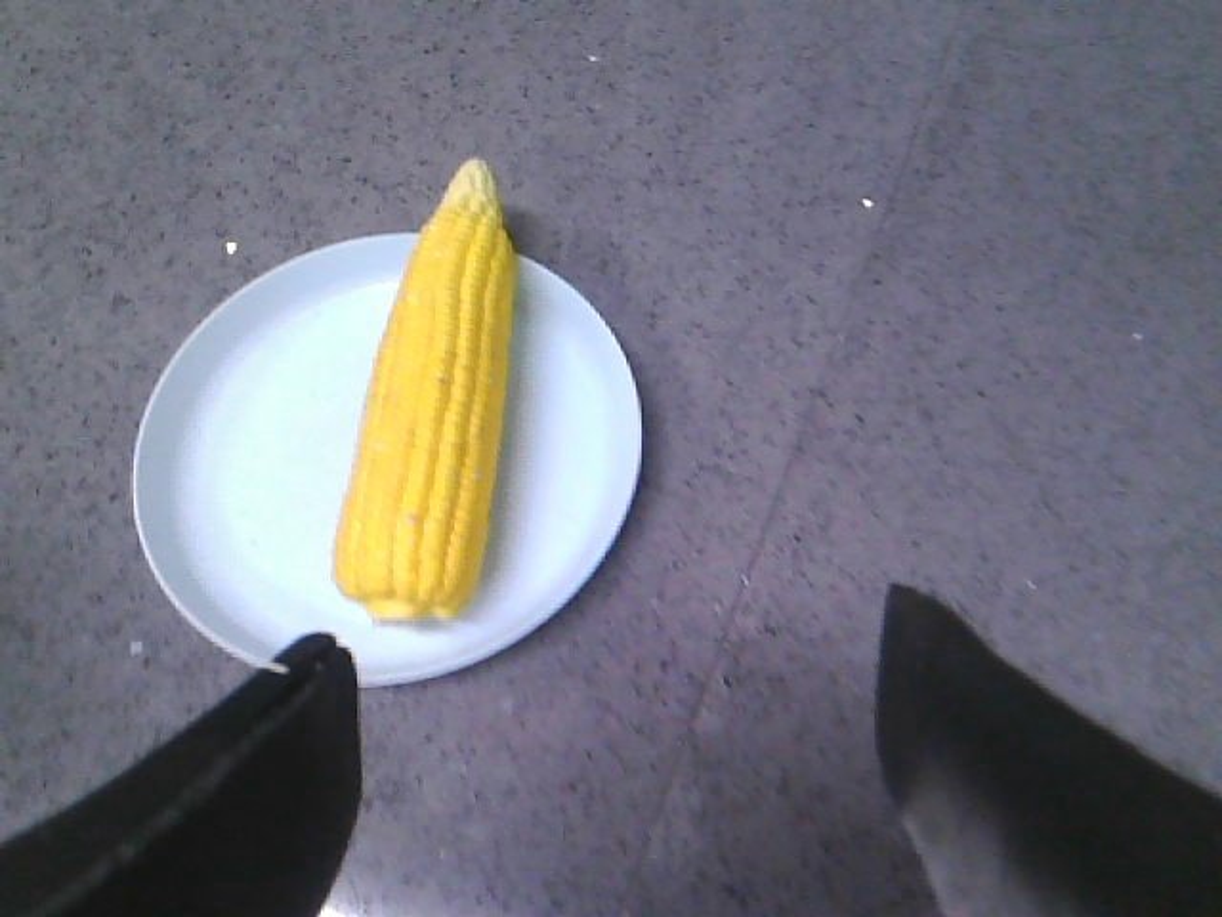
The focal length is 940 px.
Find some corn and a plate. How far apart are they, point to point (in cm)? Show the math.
Corn: at (417, 505), depth ≈ 30.2 cm
Plate: at (252, 415), depth ≈ 37.0 cm
Gap across the image ≈ 8.3 cm
Depth gap = 37.0 - 30.2 = 6.8 cm
Straight-line distance = √(gap across the image² + depth gap²) = √(8.3² + 6.8²) = 10.7 cm
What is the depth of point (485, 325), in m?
0.34
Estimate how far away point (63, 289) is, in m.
0.40
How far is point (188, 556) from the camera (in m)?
0.34
